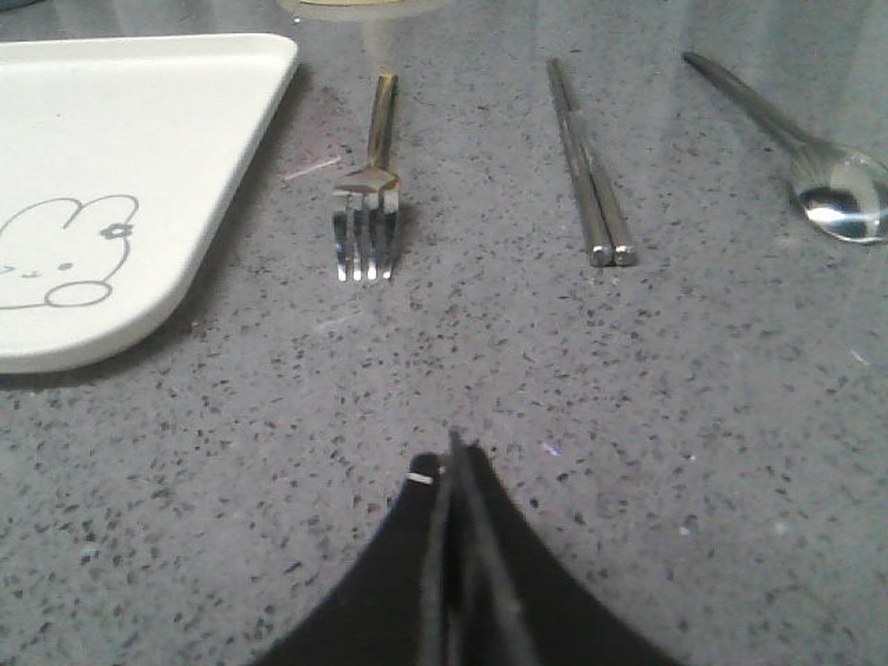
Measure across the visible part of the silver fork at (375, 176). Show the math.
Physical size ≈ 1.9 cm
Opposite edges: (344, 176), (397, 176)
Size in pixels = 397 − 344 = 53 px
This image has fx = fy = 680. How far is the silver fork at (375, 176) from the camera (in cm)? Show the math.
Depth = focal length × physical size / size in pixels = 680 × 1.9 / 53 = 24.4 cm
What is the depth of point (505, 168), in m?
0.276
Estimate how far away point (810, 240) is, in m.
0.226
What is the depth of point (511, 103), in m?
0.327
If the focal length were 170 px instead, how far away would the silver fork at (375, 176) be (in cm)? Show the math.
Depth = focal length × physical size / size in pixels = 170 × 1.9 / 53 = 6.1 cm
